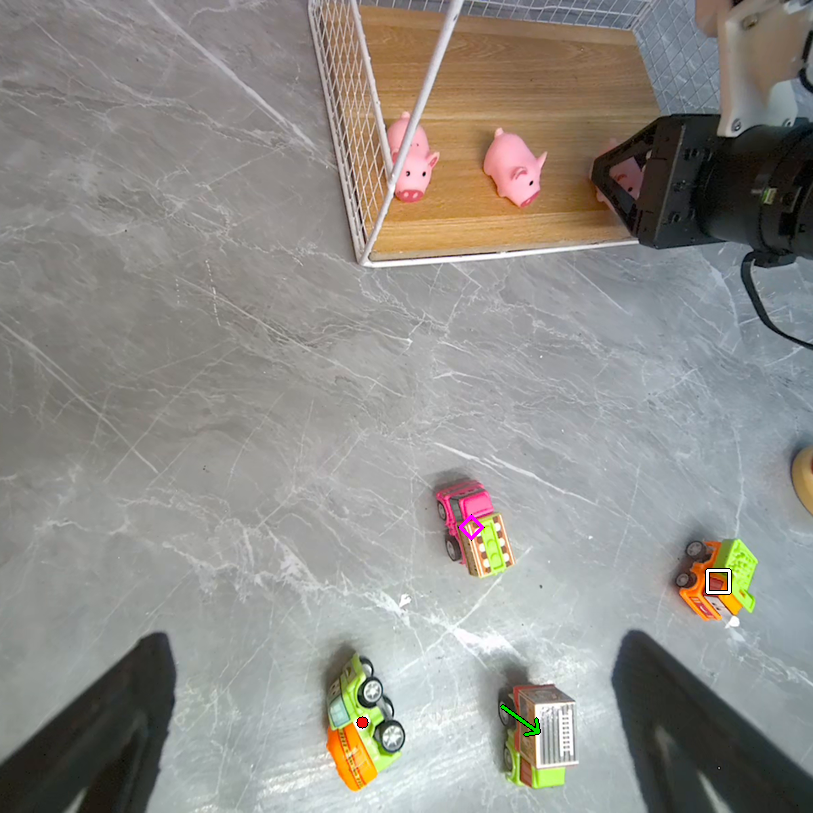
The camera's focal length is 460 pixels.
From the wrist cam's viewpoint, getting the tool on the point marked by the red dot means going down.
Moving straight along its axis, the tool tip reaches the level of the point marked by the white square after six inches.
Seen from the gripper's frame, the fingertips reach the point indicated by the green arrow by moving three inches right, seven inches down and three inches forward.
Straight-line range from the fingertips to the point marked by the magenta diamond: seven inches.
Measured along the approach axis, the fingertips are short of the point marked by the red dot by three inches.
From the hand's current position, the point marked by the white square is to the right.
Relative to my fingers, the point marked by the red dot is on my left.
